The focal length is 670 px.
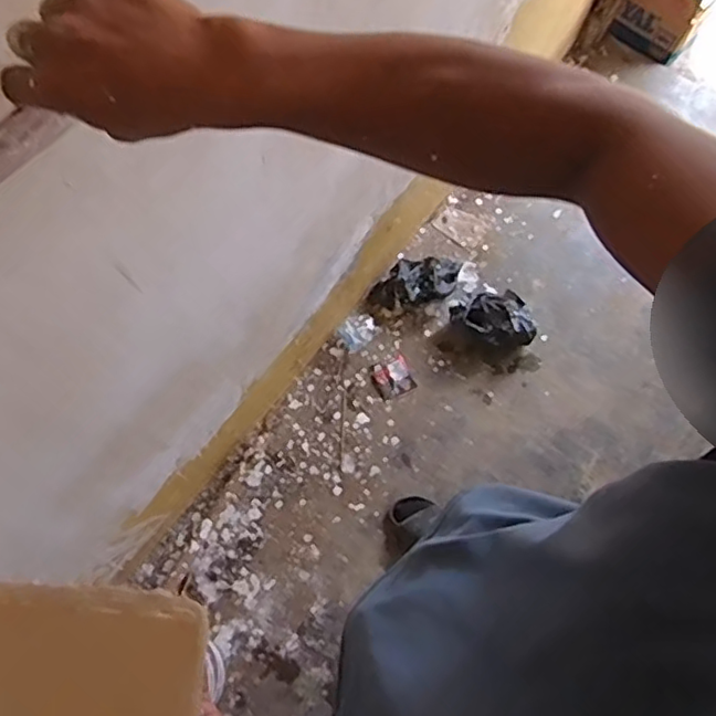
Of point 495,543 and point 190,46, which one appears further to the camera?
point 495,543

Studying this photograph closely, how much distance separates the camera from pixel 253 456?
143.6cm

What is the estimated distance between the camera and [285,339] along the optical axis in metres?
1.308

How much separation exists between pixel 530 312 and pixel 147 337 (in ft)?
3.396

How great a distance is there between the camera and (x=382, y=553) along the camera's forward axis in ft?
4.583

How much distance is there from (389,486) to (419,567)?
34.52 inches

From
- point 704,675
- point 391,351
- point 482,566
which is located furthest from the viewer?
point 391,351

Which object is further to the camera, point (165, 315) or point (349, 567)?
point (349, 567)

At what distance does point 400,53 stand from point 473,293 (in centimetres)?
124.3

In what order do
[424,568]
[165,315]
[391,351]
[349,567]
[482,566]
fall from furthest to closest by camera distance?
[391,351] → [349,567] → [165,315] → [424,568] → [482,566]

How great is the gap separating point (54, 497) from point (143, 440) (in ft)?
0.568

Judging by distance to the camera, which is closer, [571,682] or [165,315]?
[571,682]

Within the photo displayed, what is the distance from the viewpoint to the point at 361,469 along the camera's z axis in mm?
1457

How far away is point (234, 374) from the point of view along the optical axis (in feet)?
3.852

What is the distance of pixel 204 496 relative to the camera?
140.2 centimetres

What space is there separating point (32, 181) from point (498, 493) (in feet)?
1.588

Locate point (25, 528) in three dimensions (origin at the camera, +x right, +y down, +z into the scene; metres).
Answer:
(-0.403, 0.207, 0.808)

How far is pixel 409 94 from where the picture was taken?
1.215 ft

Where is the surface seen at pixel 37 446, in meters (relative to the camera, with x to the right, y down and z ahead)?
(-0.361, 0.100, 0.749)

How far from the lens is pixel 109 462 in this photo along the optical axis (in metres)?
0.937

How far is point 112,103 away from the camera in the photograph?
36.0 centimetres

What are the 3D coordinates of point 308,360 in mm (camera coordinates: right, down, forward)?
(-110, 6, 1494)

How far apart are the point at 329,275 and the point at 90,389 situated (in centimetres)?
60.4
